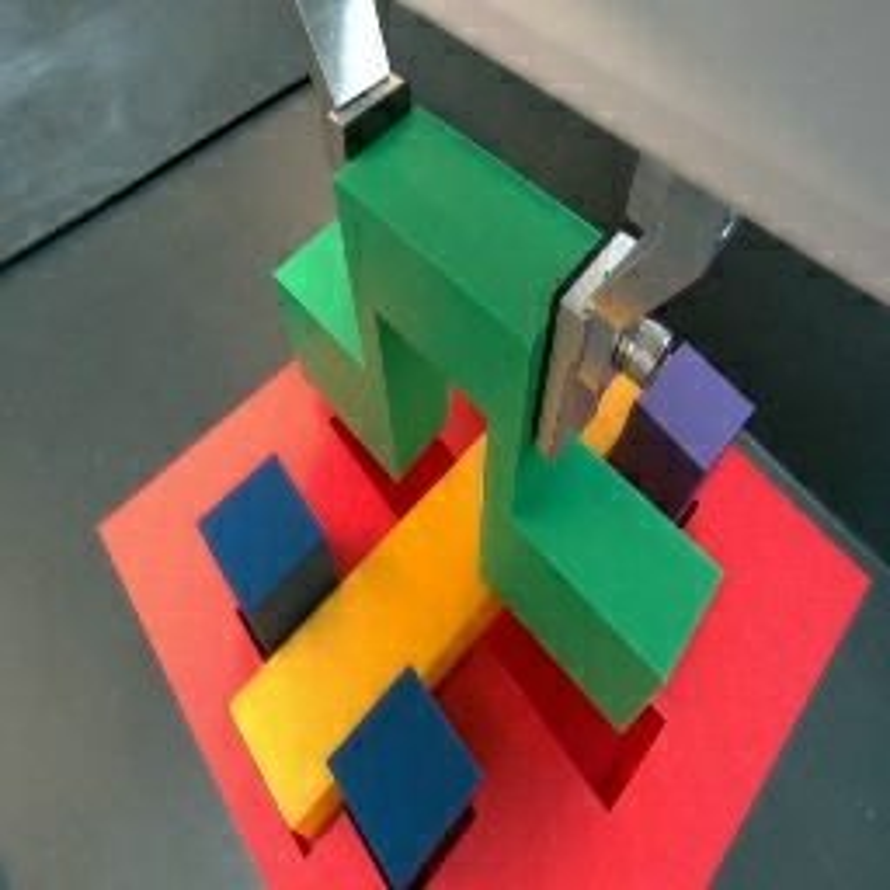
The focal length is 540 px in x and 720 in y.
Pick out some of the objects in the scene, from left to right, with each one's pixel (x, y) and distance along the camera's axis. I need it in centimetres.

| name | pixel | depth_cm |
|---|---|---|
| blue block | [269, 544] | 16.8 |
| blue block | [405, 773] | 14.1 |
| yellow block | [418, 599] | 18.7 |
| purple block | [683, 425] | 18.6 |
| red board | [787, 596] | 21.9 |

